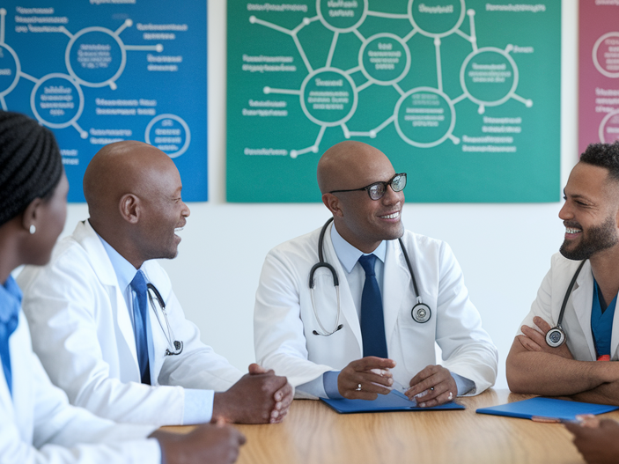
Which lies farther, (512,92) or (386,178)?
(512,92)

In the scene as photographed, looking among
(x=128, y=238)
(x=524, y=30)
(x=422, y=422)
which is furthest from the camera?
(x=524, y=30)

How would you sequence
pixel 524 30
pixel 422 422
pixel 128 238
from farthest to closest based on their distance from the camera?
pixel 524 30, pixel 128 238, pixel 422 422

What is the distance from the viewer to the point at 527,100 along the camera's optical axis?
3.78 metres

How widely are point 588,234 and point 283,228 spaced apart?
163cm

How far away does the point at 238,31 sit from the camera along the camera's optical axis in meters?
3.85

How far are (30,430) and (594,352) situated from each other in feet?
5.56

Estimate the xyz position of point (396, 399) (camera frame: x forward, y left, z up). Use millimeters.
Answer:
(2336, -243, -463)

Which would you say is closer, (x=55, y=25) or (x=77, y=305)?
(x=77, y=305)

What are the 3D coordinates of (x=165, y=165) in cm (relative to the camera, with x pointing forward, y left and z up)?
(260, 43, 20)

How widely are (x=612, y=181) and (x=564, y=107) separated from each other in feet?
4.00

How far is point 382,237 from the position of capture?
2.87 meters

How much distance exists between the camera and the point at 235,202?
3.89 metres

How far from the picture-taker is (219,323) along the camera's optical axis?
3.97 meters

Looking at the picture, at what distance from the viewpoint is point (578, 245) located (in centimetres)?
261

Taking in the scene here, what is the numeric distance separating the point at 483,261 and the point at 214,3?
1.71 m

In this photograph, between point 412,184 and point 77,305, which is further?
point 412,184

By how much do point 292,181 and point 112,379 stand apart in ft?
6.25

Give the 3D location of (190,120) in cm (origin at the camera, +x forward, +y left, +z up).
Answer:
(388, 54, 51)

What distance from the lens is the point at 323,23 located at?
3.84m

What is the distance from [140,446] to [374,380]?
881mm

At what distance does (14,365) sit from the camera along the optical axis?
1.61m

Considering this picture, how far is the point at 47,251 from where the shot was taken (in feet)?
5.42
